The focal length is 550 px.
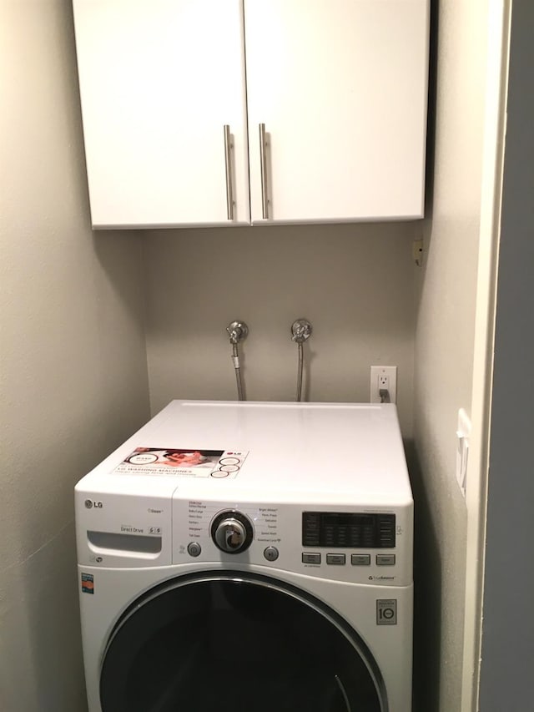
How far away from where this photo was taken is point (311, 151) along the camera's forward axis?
1.20 metres

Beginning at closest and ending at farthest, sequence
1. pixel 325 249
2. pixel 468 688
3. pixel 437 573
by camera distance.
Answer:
1. pixel 468 688
2. pixel 437 573
3. pixel 325 249

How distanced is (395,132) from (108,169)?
0.65 meters

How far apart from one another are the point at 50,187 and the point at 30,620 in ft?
3.02

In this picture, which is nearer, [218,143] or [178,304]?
[218,143]

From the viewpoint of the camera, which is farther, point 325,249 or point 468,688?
point 325,249

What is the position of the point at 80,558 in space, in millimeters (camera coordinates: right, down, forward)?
(-349, 380, 1035)

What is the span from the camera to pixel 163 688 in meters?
1.03

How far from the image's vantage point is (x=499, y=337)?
584 mm

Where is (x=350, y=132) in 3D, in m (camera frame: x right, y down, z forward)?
(0.18, -0.48, 1.18)

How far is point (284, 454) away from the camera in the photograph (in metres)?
1.14

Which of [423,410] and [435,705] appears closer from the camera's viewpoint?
[435,705]

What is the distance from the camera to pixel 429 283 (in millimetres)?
1198

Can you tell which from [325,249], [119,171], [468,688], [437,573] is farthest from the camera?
[325,249]

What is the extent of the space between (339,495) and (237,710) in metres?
0.46

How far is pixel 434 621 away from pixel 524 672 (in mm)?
482

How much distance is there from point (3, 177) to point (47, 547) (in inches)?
30.4

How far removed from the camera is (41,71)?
3.84 ft

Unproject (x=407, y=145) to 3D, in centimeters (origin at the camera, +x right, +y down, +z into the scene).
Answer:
(30, -44, 116)

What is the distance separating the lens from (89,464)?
4.49 feet

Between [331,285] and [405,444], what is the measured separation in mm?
516

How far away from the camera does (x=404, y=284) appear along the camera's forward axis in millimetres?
1543

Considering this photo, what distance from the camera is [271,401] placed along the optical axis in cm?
166
